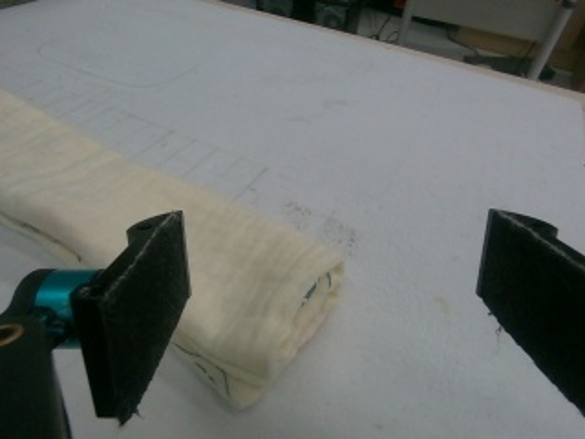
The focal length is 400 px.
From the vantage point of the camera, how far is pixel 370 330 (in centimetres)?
17.9

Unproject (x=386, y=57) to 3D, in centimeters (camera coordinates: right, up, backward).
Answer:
(9.9, 17.1, -41.7)

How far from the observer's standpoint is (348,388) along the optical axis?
0.16 meters

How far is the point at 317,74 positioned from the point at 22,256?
28.4 cm

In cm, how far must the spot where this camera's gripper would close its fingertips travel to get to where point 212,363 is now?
7.4

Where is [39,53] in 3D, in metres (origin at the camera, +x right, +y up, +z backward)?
(-0.231, 0.151, -0.359)

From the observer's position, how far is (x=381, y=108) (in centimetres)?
33.3

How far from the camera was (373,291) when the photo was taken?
0.640 ft

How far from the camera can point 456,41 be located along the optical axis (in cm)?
243.5

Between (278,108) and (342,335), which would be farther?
(278,108)

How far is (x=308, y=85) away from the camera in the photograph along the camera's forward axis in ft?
1.16

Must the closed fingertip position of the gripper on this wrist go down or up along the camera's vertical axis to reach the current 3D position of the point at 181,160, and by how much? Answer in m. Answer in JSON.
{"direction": "up", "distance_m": 0.045}

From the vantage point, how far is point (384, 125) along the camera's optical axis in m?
0.31

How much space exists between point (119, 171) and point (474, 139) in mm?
255

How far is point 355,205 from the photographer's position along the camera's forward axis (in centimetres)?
24.1

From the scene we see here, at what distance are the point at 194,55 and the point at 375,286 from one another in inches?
11.70

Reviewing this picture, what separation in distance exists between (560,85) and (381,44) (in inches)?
81.74

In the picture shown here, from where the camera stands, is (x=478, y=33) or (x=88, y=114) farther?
(x=478, y=33)

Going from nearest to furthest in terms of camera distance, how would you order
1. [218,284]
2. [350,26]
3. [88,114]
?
[218,284]
[88,114]
[350,26]

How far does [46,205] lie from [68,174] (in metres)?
0.03

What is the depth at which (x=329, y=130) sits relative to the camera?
0.987 feet

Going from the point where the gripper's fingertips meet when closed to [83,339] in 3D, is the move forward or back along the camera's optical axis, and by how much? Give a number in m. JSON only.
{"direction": "back", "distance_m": 0.046}

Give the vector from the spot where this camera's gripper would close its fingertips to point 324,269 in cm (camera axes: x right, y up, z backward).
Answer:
(0.5, -1.5, -5.4)

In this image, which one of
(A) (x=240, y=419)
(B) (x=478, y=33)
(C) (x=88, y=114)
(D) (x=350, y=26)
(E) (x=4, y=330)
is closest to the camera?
(E) (x=4, y=330)

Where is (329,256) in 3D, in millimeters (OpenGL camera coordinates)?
(16, -16, -173)

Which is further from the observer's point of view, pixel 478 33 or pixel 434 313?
pixel 478 33

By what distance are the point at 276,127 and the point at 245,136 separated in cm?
2.6
